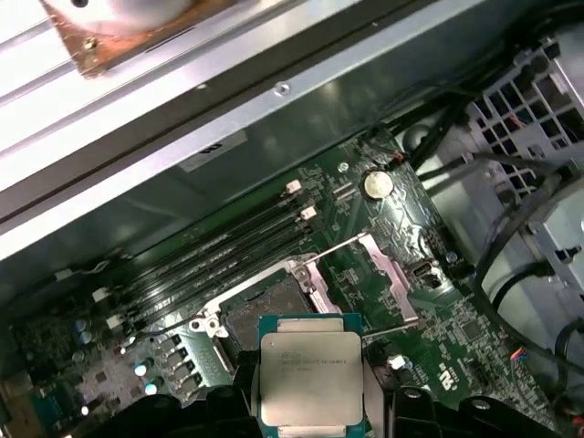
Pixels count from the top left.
<question>What distance separates the spot at (x=168, y=78) from the camera? [centimeters] Leave out the unit.</question>
<answer>29</answer>
<question>Guess how far the spot at (x=412, y=209) is from the lens. [centimeters] Leave out the unit.</question>
<answer>26</answer>
<question>Tell me how far it is between the spot at (x=143, y=97) and the spot at (x=383, y=336). [centimeters] Leave out the unit.</question>
<answer>26</answer>
<question>I want to know how far the spot at (x=389, y=347) is from the camera. [centimeters] Leave out the unit.</question>
<answer>25</answer>
<question>Where along the depth axis is the spot at (x=92, y=162), counting from the camera? [centimeters] Leave out the unit.</question>
<answer>11</answer>
